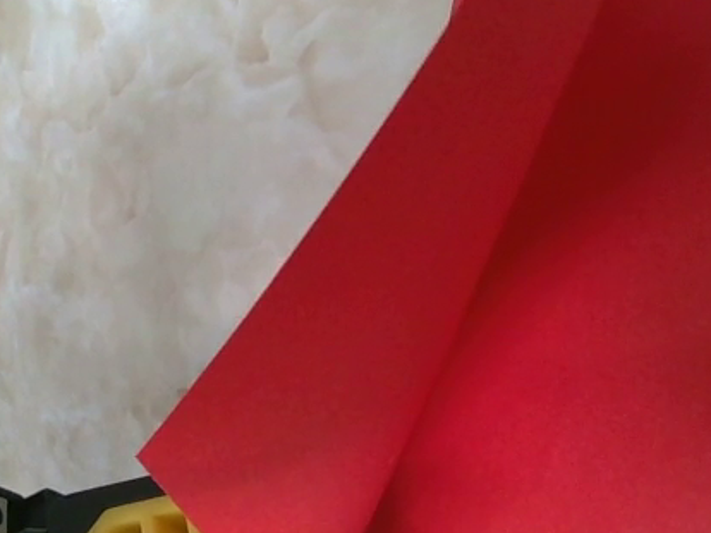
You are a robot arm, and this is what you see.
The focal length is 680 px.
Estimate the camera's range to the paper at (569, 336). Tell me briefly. 12.4 centimeters.
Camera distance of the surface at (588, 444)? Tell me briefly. Somewhere near 12.5 centimeters.
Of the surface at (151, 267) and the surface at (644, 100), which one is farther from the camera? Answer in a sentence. The surface at (151, 267) lies farther out.
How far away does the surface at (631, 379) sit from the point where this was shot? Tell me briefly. 12.0 centimeters, roughly.
